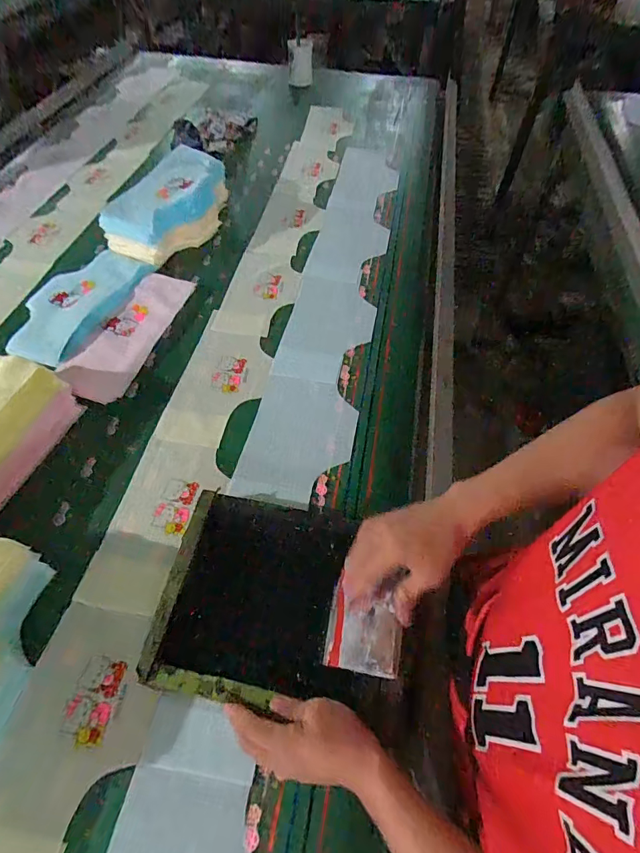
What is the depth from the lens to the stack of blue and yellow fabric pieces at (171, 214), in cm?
92.7
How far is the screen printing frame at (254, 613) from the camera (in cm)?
50.1
